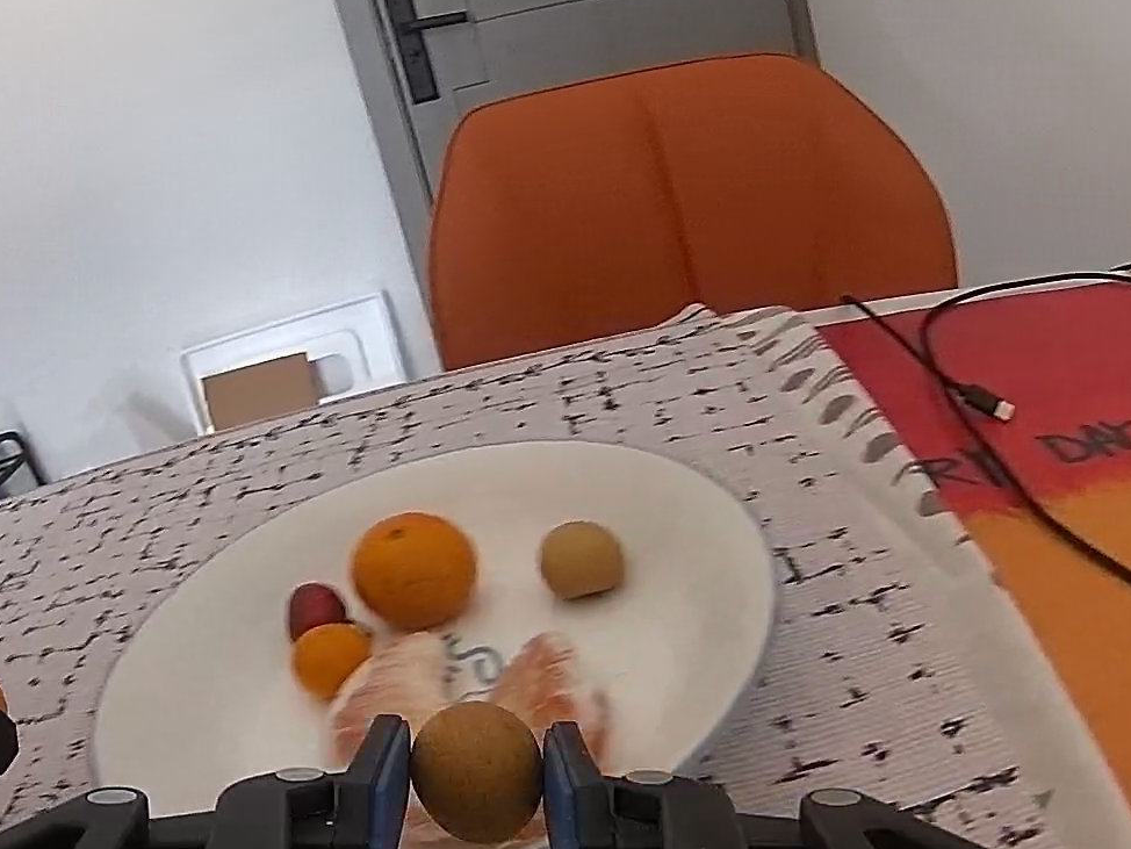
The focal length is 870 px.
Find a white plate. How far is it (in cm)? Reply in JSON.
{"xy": [202, 709], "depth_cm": 26.7}
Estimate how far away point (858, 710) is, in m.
0.216
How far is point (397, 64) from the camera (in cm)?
146.8
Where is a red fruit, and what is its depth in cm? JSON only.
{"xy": [318, 604], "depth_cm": 28.8}
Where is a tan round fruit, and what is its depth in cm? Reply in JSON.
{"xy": [473, 756], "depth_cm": 12.7}
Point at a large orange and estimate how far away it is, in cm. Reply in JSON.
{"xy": [415, 562], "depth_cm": 28.1}
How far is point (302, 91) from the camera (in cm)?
150.3
